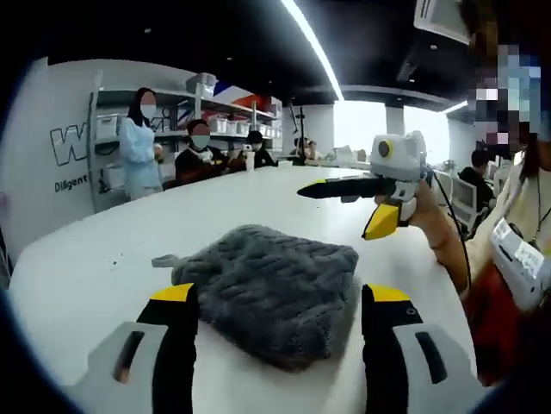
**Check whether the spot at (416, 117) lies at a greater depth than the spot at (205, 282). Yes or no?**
Yes.

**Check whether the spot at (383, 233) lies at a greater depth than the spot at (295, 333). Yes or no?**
Yes.

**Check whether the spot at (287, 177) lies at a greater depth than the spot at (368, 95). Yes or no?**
No.

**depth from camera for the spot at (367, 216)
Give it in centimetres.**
The range from the camera to the spot at (367, 216) is 48.6 cm.

